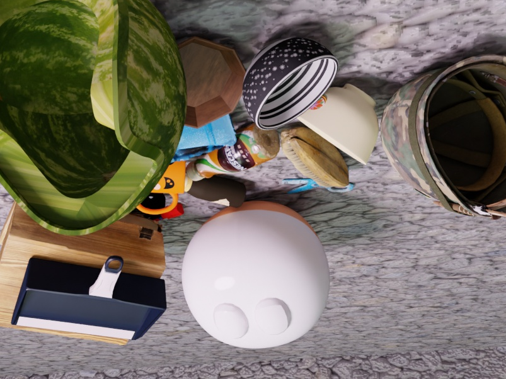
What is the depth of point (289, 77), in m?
0.654
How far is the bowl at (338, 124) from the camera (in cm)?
76.3
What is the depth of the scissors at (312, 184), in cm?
101.2
